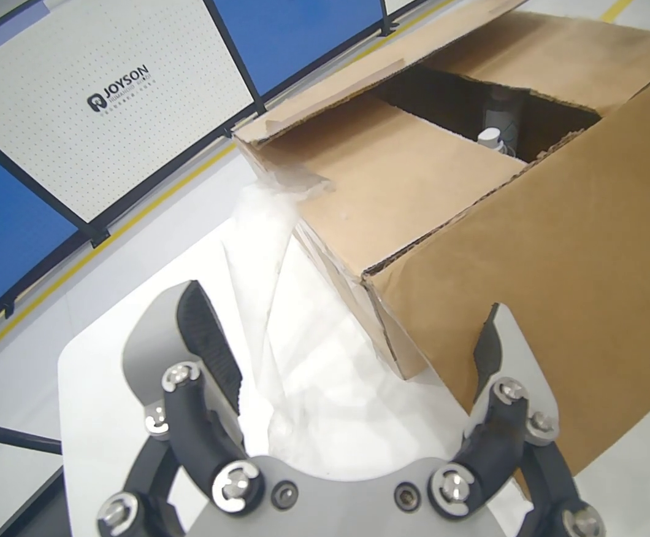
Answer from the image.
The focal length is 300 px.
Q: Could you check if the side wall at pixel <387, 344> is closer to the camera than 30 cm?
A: Yes
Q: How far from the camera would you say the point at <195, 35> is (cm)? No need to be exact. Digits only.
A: 191
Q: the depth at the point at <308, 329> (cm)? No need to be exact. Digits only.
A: 32
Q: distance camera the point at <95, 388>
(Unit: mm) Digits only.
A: 375
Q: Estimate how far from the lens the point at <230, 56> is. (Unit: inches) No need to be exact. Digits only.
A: 82
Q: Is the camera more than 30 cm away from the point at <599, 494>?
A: No
